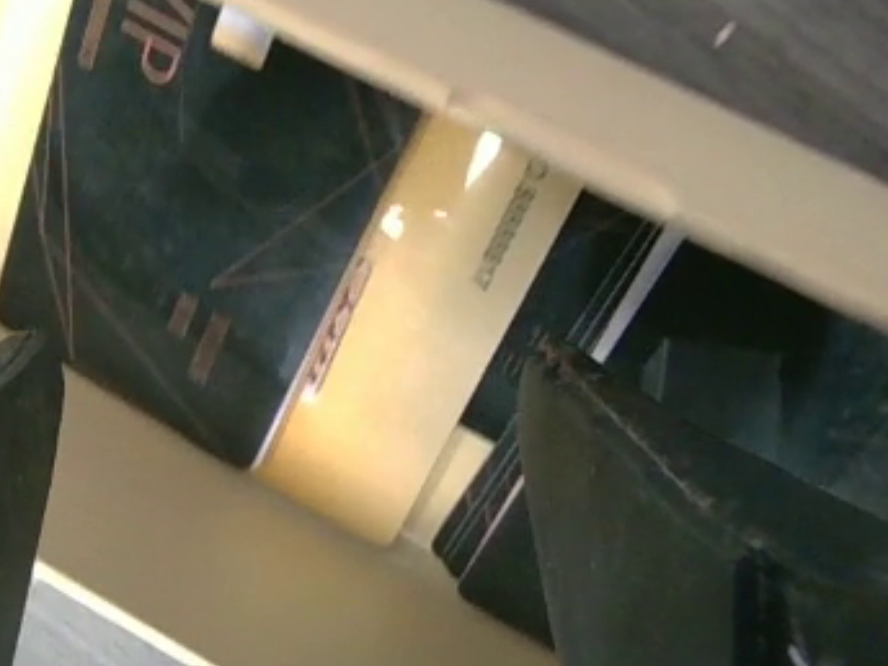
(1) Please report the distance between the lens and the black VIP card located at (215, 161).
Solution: approx. 16.6cm
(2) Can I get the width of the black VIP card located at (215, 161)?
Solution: approx. 5.2cm
